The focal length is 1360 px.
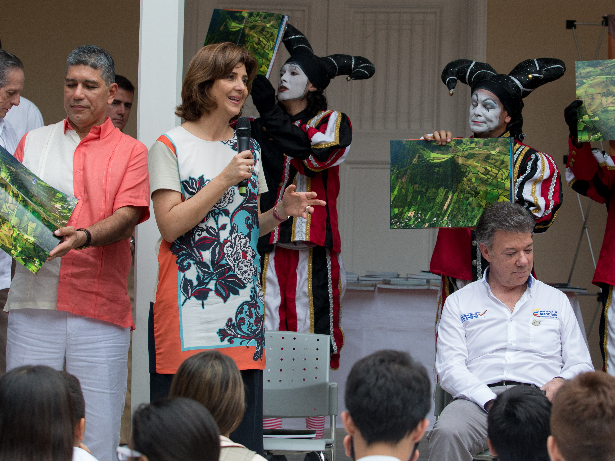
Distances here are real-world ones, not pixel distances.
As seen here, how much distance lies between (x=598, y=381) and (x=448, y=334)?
2516 mm

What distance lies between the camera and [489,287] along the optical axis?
5.43m

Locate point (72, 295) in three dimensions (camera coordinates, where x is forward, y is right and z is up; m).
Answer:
(4.53, -0.78, -0.22)

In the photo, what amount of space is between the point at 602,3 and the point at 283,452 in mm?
5510

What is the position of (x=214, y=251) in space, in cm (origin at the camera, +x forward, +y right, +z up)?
(439, -30, -7)

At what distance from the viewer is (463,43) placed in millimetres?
9927

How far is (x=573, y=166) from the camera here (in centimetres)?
653

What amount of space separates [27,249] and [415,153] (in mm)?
2168

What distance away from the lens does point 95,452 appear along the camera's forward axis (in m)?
4.54

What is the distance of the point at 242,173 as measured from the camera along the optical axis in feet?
13.6

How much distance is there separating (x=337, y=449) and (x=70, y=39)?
4.34 meters

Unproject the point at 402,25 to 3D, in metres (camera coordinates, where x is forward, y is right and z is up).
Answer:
(9.99, 0.70, 1.50)

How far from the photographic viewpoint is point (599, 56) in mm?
9734

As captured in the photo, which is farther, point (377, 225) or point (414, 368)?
point (377, 225)

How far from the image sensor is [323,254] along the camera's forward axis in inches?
264

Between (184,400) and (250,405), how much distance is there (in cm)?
187

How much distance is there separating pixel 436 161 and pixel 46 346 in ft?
6.85

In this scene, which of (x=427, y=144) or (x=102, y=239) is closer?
(x=102, y=239)

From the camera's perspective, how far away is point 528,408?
3.29 metres

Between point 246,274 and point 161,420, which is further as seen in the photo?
point 246,274

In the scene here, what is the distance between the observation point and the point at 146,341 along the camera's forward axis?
5478 mm

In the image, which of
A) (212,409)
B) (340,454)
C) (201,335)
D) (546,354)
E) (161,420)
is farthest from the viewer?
(340,454)

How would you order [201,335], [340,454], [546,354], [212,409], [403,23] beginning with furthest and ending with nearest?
1. [403,23]
2. [340,454]
3. [546,354]
4. [201,335]
5. [212,409]
